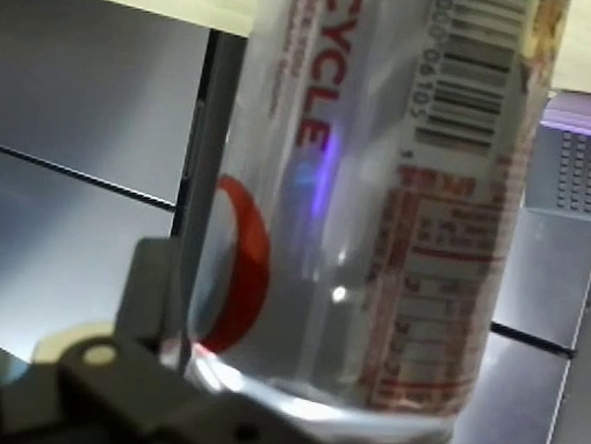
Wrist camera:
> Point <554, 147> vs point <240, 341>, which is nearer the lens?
point <240, 341>
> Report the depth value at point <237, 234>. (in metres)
approx. 0.146 m
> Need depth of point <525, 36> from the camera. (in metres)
approx. 0.134 m
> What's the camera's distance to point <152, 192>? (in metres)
approx. 2.265 m
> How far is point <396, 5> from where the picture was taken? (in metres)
approx. 0.128 m
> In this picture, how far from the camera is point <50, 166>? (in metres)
approx. 2.515 m
